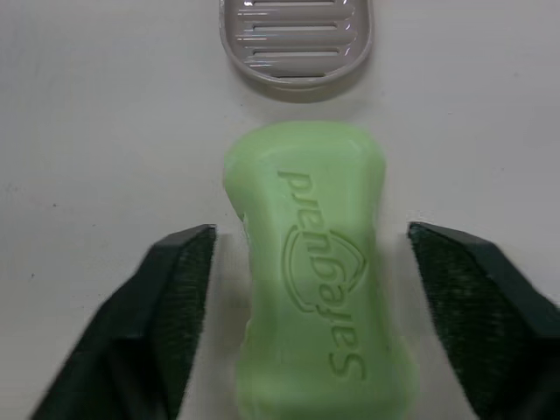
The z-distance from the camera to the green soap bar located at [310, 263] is 9 centimeters.
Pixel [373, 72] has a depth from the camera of 13 centimeters.
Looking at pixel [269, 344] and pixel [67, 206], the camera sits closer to pixel [269, 344].
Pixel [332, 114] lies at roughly 12 centimeters from the camera.
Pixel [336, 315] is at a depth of 8 centimeters.
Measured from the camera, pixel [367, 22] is 13 centimeters away.
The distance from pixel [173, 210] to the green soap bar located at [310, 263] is 5 centimeters.
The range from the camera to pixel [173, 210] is 11 centimeters.
